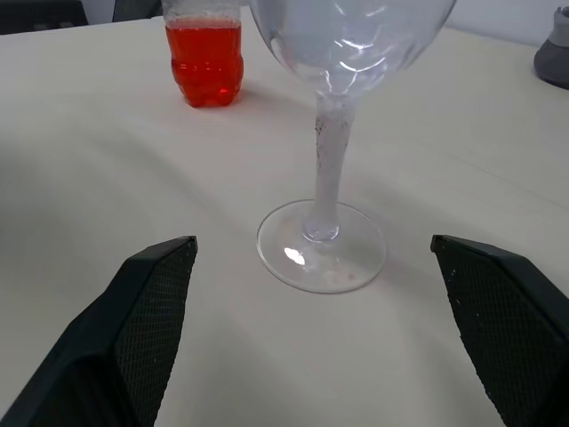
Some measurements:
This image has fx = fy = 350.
(1) Range to point (297,48)?
Solution: 4.5 inches
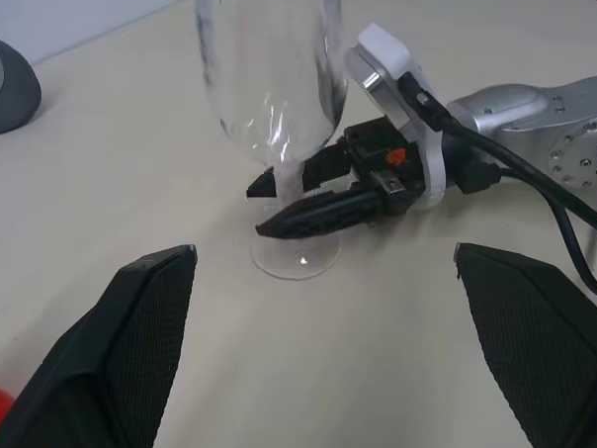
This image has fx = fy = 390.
(2) Range to point (423,238)?
Solution: 10.8 inches
